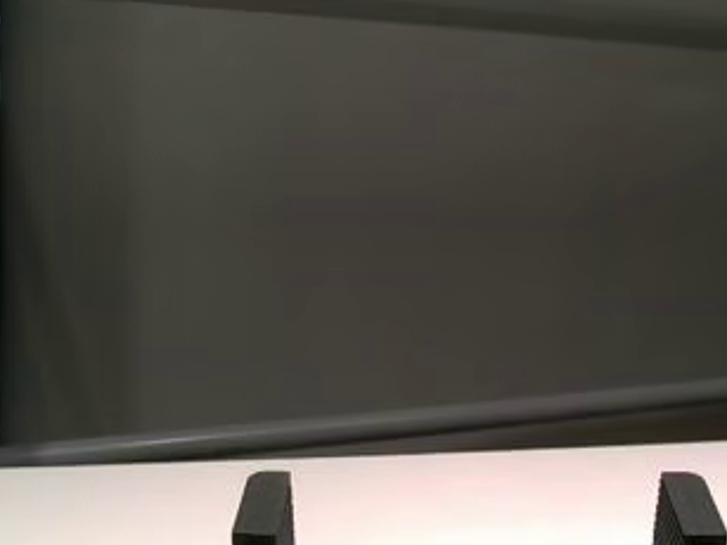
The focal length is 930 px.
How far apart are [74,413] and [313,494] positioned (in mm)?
530

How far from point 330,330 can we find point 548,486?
510mm

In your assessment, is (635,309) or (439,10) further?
(635,309)

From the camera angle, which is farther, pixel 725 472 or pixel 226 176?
pixel 226 176

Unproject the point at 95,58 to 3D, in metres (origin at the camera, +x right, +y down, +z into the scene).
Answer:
(-0.226, -0.182, 0.800)

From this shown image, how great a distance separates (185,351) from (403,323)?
22.0 cm

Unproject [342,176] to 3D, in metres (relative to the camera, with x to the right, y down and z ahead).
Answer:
(-0.019, -0.092, 0.887)

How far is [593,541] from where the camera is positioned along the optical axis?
15.64 inches

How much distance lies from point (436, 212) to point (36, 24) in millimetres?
403

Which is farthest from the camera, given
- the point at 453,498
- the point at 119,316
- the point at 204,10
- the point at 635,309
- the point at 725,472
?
the point at 635,309

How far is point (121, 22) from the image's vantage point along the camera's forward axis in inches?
31.19

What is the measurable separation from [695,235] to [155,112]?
2.026 ft

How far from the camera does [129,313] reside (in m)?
0.87

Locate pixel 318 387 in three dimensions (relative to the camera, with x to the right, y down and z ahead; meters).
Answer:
(-0.044, 0.116, 0.951)

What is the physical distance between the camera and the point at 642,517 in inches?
16.42

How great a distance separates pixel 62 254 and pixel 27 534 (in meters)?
0.50

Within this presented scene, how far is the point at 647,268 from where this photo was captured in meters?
1.04

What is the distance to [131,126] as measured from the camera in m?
0.82

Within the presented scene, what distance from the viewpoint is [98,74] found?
31.64 inches

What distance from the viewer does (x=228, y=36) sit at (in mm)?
816

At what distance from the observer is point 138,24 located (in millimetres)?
795

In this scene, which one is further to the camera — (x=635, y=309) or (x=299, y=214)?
(x=635, y=309)

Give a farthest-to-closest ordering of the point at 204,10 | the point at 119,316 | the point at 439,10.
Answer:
the point at 119,316 > the point at 204,10 > the point at 439,10
